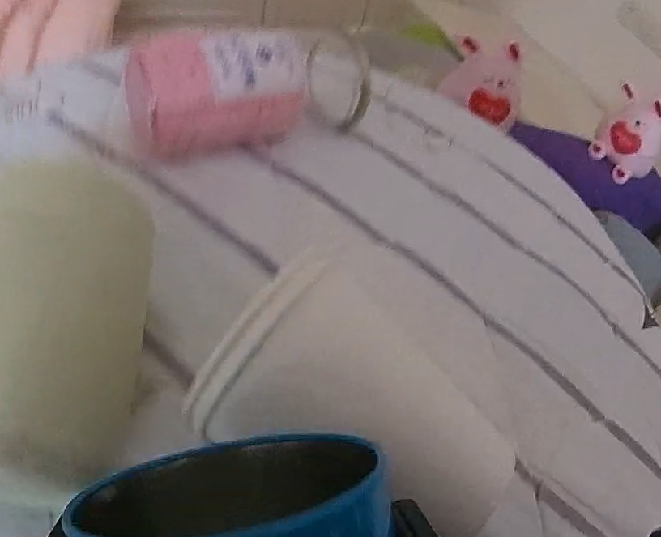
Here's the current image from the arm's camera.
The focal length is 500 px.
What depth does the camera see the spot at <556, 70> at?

Close to 51.7 inches.

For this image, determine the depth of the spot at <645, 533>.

About 7.2 inches from the camera.

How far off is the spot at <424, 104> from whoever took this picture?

About 14.8 inches from the camera.

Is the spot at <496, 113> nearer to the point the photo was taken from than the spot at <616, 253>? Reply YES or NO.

NO

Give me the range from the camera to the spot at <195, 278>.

That's 8.6 inches.

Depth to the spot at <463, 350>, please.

Close to 8.8 inches.

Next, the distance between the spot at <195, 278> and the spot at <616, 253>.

Looks like 11.4 inches.

